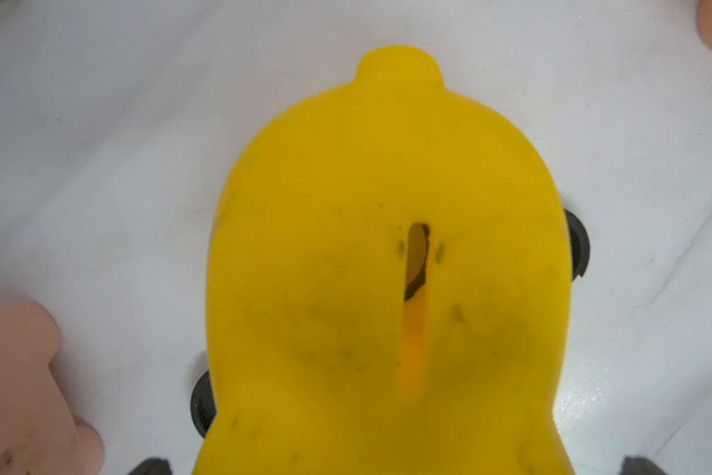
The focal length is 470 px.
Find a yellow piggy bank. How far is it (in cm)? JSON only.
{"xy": [387, 323], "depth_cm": 8.7}
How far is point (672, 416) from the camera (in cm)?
20.7
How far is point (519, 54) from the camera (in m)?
0.180
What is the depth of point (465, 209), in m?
0.090
